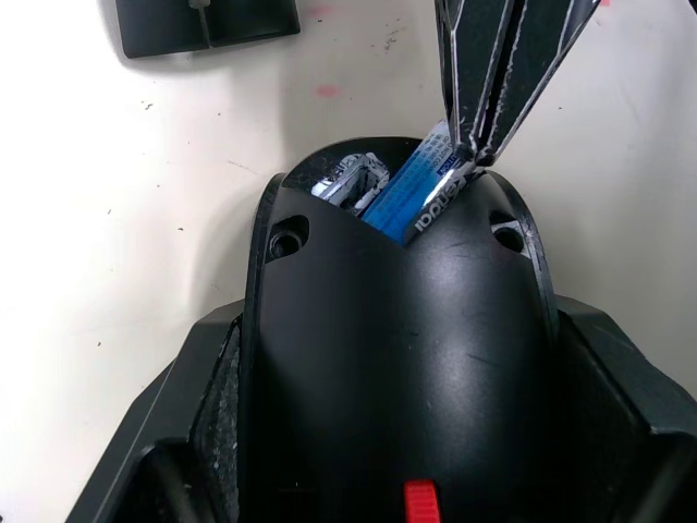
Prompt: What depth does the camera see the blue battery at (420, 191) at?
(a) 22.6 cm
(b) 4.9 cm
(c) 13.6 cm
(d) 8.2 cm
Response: (d) 8.2 cm

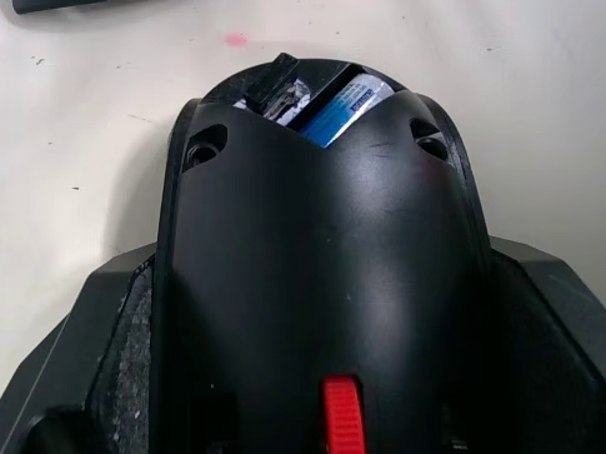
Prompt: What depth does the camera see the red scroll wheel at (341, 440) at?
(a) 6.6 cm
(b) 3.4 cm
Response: (a) 6.6 cm

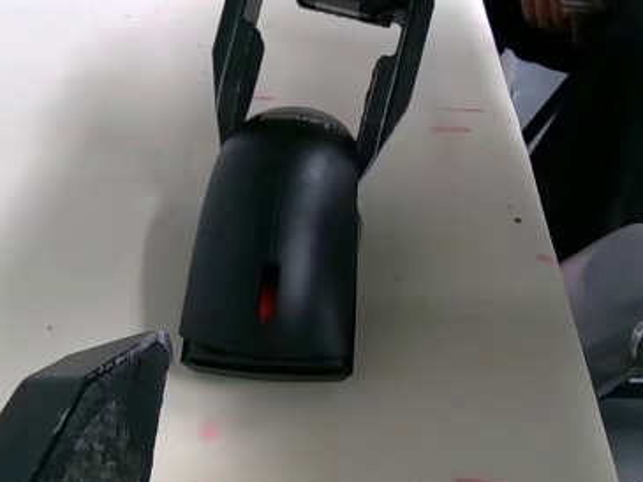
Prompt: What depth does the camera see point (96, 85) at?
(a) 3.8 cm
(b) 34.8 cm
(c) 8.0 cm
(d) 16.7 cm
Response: (b) 34.8 cm

